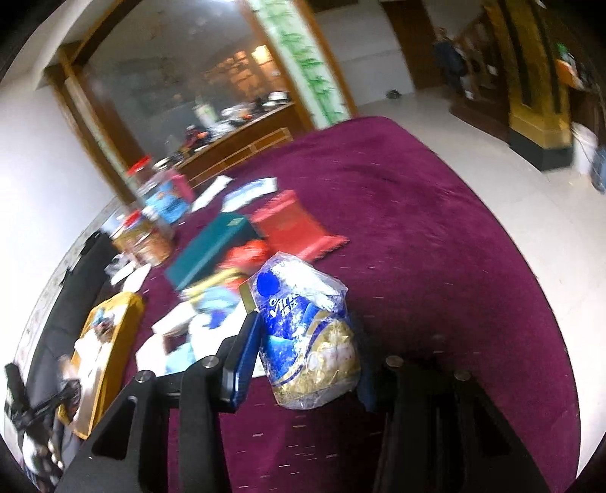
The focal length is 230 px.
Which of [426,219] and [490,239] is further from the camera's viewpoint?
[426,219]

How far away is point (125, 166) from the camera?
3.967 ft

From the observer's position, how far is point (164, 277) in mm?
430

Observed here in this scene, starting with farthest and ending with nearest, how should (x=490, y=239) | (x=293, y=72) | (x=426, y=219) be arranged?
1. (x=293, y=72)
2. (x=426, y=219)
3. (x=490, y=239)

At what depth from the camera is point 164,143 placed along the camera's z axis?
1298mm

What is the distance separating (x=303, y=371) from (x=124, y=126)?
1969 mm

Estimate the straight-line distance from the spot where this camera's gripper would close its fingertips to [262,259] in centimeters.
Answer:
17.0

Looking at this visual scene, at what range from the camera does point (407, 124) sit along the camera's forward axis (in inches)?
88.76

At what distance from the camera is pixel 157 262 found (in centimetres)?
47.3

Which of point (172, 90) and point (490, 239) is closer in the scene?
point (490, 239)

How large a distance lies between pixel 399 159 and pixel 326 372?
375 millimetres

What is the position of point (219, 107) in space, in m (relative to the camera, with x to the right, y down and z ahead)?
(-0.507, -0.907, 1.160)

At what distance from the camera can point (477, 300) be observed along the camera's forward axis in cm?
15.1

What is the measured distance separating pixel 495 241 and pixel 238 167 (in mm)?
708

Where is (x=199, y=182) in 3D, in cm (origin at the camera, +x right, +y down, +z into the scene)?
(-62.3, -44.5, 127.9)

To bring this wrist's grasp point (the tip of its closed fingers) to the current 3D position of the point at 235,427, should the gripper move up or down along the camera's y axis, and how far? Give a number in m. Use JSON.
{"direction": "down", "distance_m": 0.122}

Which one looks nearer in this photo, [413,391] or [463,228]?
[413,391]

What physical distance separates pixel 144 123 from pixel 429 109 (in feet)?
10.754

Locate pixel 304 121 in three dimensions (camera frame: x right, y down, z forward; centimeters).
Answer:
(1.5, -70.7, 109.6)

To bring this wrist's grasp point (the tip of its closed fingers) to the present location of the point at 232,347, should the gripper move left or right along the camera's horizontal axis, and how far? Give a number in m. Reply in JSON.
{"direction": "left", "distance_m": 0.029}

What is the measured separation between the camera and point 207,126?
1195 mm

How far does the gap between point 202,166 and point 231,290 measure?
4.144ft

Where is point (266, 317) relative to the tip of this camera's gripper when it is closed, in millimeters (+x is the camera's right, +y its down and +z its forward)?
(-18, -7, -22)

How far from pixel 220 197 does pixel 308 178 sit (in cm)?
28.3

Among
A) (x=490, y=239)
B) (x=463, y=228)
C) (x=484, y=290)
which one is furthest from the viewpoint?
(x=463, y=228)

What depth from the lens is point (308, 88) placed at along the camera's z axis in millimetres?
1053

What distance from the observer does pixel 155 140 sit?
1.277 m
